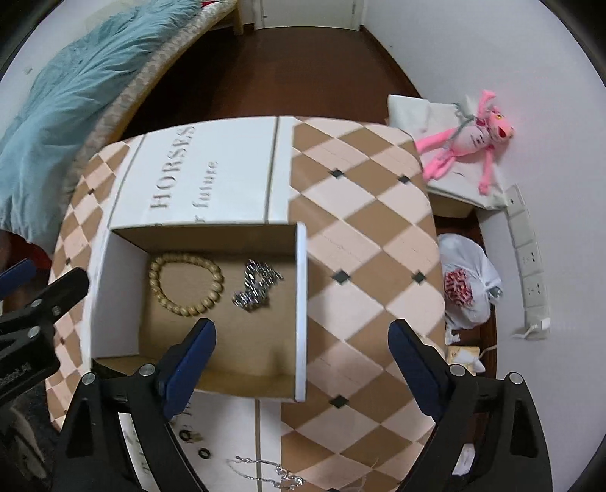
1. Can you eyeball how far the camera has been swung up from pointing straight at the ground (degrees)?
20
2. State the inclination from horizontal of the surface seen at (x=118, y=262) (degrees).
89
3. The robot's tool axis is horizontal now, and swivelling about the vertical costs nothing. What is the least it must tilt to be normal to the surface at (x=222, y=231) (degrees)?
3
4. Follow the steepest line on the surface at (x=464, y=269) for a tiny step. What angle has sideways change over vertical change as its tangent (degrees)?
50
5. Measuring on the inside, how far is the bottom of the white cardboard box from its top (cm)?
6.9
